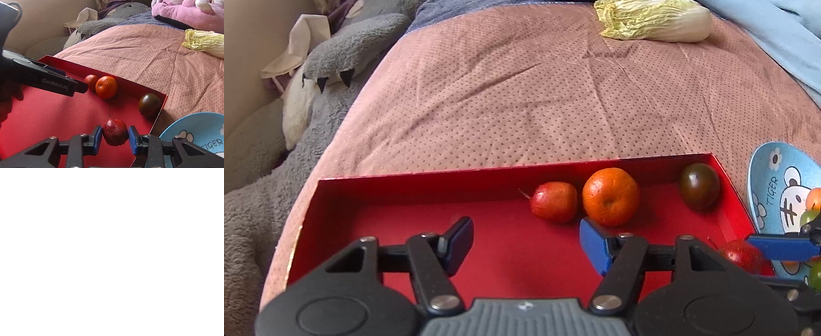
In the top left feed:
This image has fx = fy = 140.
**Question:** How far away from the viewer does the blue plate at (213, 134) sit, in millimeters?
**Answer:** 179

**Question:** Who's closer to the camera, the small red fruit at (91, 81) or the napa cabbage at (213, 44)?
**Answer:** small red fruit

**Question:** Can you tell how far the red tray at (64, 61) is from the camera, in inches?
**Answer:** 12.7

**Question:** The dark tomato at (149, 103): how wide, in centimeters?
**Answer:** 3.7

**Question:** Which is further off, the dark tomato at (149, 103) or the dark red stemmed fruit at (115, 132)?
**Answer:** dark tomato

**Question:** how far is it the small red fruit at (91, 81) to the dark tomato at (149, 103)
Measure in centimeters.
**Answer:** 11.9

